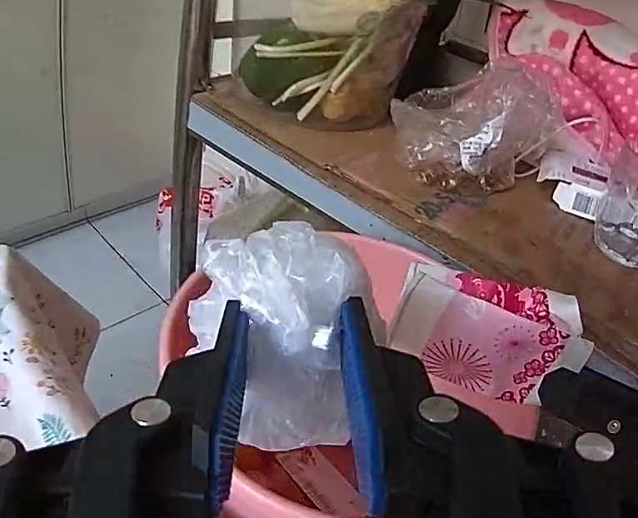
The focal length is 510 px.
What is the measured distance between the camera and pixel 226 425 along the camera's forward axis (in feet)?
0.285

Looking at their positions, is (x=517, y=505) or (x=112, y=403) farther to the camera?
(x=112, y=403)

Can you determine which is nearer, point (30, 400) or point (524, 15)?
point (30, 400)

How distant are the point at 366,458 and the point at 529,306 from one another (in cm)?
14.0

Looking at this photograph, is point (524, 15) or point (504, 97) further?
point (524, 15)

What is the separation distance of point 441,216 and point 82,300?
0.790m

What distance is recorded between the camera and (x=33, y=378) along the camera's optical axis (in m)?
0.261

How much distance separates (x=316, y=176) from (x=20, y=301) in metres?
0.277

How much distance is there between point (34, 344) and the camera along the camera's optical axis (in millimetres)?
280

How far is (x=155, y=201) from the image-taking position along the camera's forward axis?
123.8 cm

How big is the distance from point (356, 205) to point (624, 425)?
325mm

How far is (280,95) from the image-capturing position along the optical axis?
0.503 metres

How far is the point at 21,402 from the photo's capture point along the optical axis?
0.827 feet

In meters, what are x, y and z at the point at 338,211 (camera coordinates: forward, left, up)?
(0.470, -0.018, 0.043)

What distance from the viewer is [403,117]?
0.460 m

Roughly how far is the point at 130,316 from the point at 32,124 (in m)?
0.426

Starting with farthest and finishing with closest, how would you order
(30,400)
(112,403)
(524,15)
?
(112,403) > (524,15) > (30,400)

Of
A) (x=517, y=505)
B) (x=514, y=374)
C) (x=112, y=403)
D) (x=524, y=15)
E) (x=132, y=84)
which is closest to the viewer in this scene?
(x=517, y=505)

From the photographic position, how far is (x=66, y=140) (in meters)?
0.954

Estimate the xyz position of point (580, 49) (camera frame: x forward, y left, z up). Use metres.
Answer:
(0.530, -0.324, 0.244)

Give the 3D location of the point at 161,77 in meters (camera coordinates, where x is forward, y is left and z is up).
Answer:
(1.049, 0.349, 0.396)

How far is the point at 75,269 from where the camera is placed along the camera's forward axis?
3.302 ft

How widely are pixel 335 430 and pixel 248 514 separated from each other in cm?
12.9
